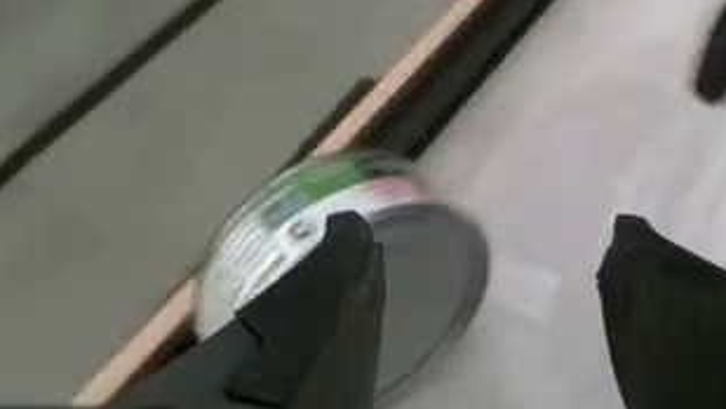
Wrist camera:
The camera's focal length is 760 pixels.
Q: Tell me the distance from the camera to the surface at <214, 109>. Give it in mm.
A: 1737 millimeters
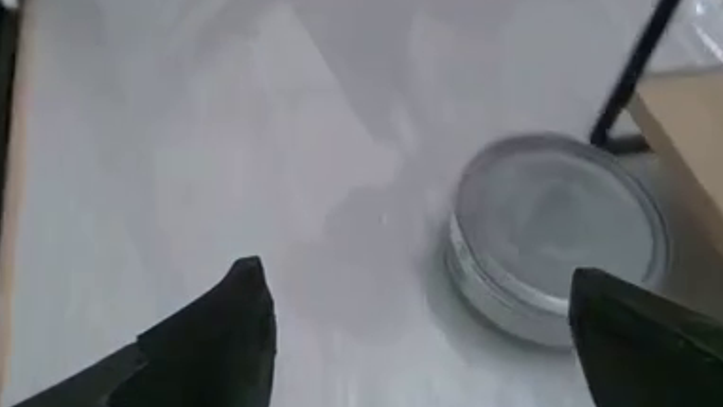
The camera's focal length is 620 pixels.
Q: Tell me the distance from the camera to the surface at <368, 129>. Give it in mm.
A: 291 millimeters
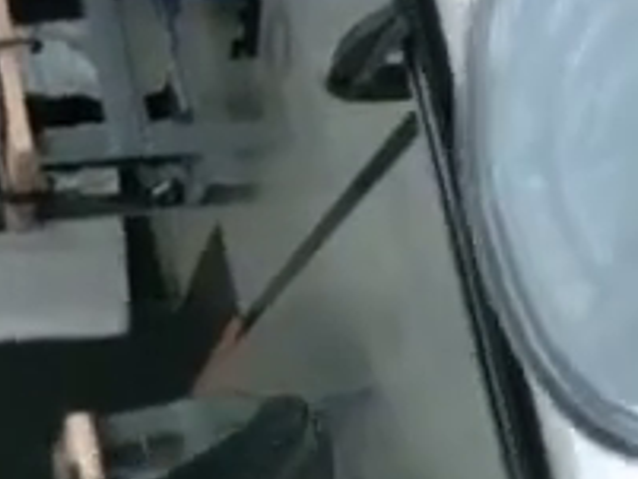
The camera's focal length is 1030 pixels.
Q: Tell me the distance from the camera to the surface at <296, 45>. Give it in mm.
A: 3620 millimeters
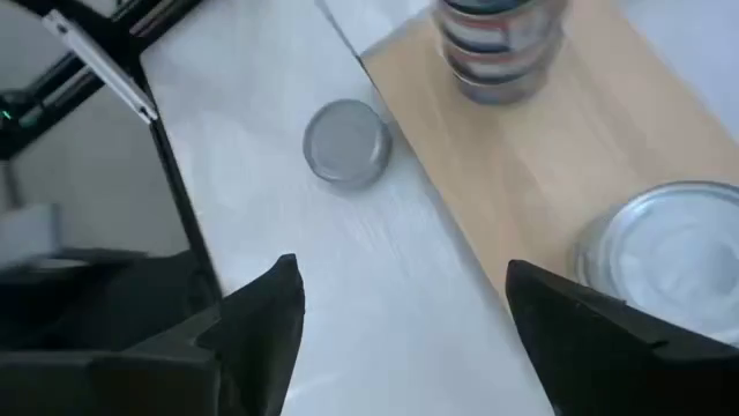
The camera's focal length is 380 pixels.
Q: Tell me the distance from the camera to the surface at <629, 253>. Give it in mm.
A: 182 millimeters
